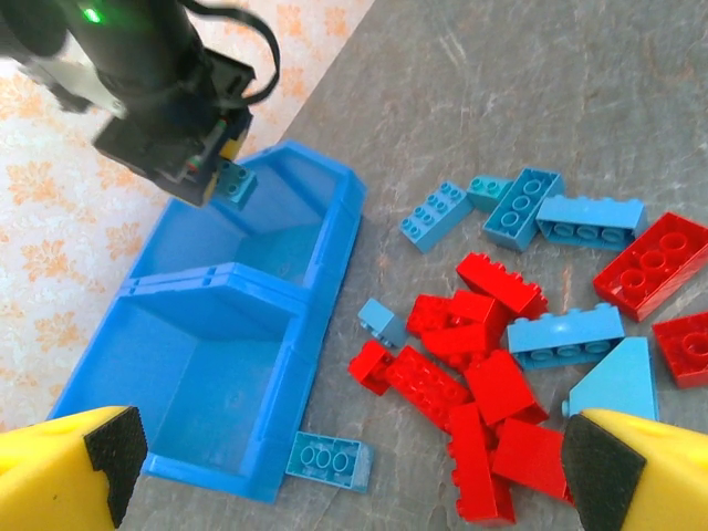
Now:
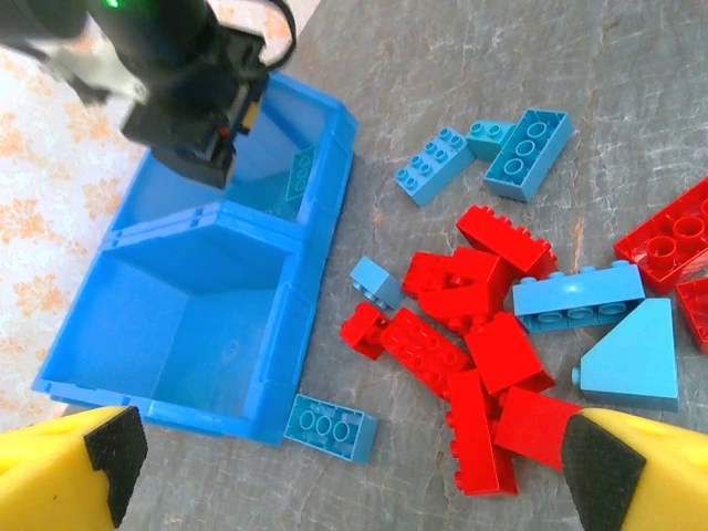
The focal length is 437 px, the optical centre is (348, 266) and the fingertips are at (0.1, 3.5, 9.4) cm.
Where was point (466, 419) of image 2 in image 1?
[466, 449]
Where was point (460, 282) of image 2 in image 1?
[460, 322]
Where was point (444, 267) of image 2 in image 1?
[445, 308]
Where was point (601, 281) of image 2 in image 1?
[586, 322]
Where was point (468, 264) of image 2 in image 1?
[467, 306]
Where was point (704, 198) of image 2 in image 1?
[661, 235]
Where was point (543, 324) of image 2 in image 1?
[536, 362]
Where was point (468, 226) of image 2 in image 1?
[466, 271]
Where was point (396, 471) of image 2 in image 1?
[401, 503]
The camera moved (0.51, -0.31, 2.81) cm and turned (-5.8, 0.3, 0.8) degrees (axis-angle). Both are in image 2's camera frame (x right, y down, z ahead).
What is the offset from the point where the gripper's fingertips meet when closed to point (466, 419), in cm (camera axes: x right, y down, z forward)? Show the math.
In image 1: (466, 449)
Lens distortion: small
Corrected for the turn = (466, 449) rotated by (5.8, -0.3, -0.8) degrees = (462, 397)
Parallax in y = 397 - 419 = -22 px
Pixels from centre = 397 - 266 = 131 px
Depth = (focal length * move down - pixels from centre * move ahead) / parallax = (437 * (-0.31) - 131 * 2.81) / (-22) = (-135.47 - 368.11) / (-22) = -503.58 / (-22) = 22.9 cm
Right of the camera = (x - centre x) * depth / focal length = (466 - 348) * 22.9 / 437 = 6.2 cm
Down from the camera = (y - centre y) * depth / focal length = (419 - 266) * 22.9 / 437 = 8.0 cm
From the fingertips = (right, down, depth) - fingertips = (6.2, 8.0, 22.9) - (0.1, 3.5, 9.4) = (6.1, 4.5, 13.5) cm
If I closed now, would that point be between the fingertips? no
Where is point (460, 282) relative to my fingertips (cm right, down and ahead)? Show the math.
In image 1: (460, 322)
Lens distortion: small
Corrected for the turn = (460, 322) rotated by (5.8, -0.3, -0.8) degrees = (457, 276)
Parallax in y = 276 - 282 = -6 px, too small to triangulate
Depth ~ 28.3 cm
Right of the camera = (x - centre x) * depth / focal length = (460 - 348) * 28.3 / 437 = 7.3 cm
Down from the camera = (y - centre y) * depth / focal length = (282 - 266) * 28.3 / 437 = 1.0 cm
From the fingertips = (right, down, depth) - fingertips = (7.3, 1.0, 28.3) - (0.1, 3.5, 9.4) = (7.2, -2.5, 18.9) cm
If I closed now, would that point be between the fingertips? no
